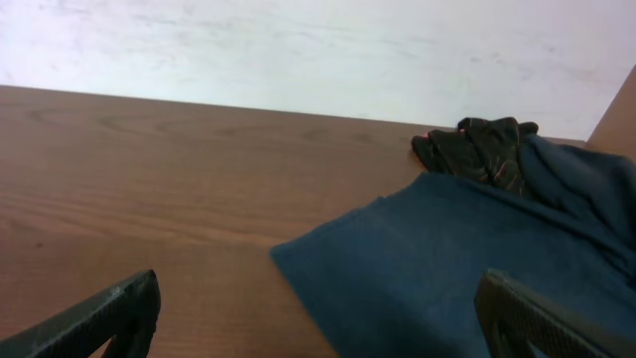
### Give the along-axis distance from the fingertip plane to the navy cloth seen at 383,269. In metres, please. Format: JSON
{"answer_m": 0.173}

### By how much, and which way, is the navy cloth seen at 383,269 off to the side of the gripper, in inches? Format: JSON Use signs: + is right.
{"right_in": 2.5}

